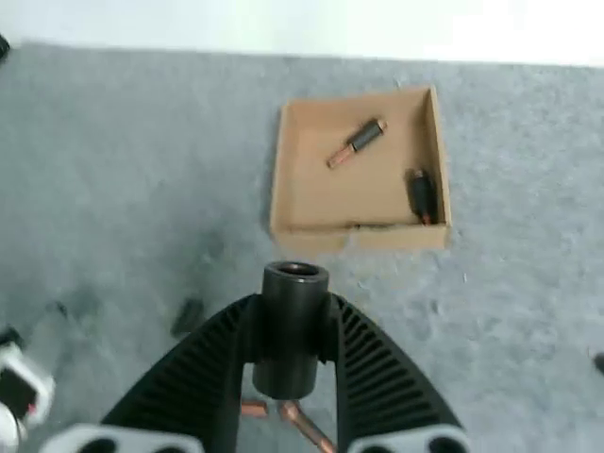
(1) The black sleeve seen at (x=292, y=344) is how far from the camera (mm)?
Solution: 121 millimeters
(2) Work out how far the spot at (x=542, y=425) is from the camera's viewpoint. [mm]
Solution: 307 millimeters
(3) Compute the norm of the vector from the black sleeve seen at (x=292, y=344) to the spot at (x=461, y=208). [mm]
Solution: 312 millimeters
(4) Next, the distance between the spot at (x=501, y=43) and the spot at (x=528, y=287). [mm]
Solution: 258 millimeters
(5) Now determine: the spot at (x=501, y=43) or the spot at (x=528, y=287), which is farther from the camera?
Solution: the spot at (x=501, y=43)
(6) what is distance between the spot at (x=542, y=425) and the spot at (x=175, y=208)
[mm]
Solution: 384 millimeters
(7) Can you see whether the spot at (x=115, y=357) or the spot at (x=175, y=208) is farther from the camera?
Solution: the spot at (x=175, y=208)
(8) What's the distance to the spot at (x=461, y=208) from the camera position (mm)?
Solution: 394 millimeters
